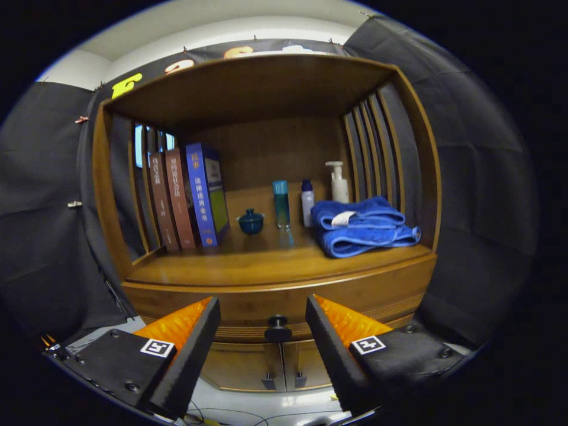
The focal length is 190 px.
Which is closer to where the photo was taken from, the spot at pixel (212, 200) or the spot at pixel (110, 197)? Going with the spot at pixel (110, 197).
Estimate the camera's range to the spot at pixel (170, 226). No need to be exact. That's 39 cm.
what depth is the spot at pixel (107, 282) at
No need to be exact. Close to 76 cm.
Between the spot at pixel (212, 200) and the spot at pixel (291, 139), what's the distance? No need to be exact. My estimate is 33 cm.
